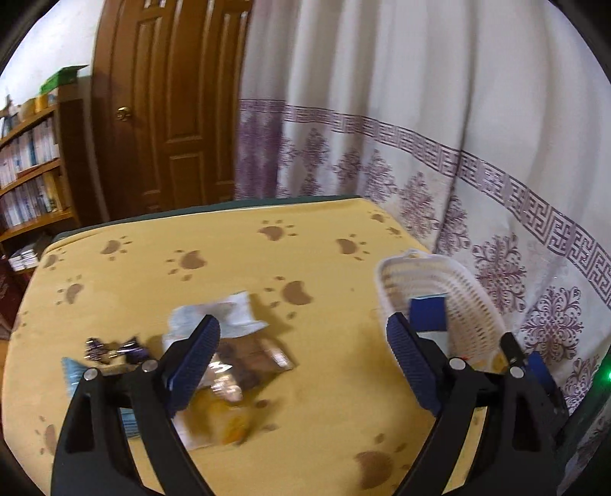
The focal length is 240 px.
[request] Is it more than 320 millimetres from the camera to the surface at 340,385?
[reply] No.
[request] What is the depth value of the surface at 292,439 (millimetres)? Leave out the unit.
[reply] 169
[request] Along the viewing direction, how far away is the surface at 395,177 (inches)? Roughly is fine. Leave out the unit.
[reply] 20
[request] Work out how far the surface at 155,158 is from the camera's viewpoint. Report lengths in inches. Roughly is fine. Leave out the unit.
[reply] 37
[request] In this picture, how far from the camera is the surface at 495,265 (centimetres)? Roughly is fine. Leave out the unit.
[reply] 29
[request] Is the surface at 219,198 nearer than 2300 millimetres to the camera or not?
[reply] Yes.
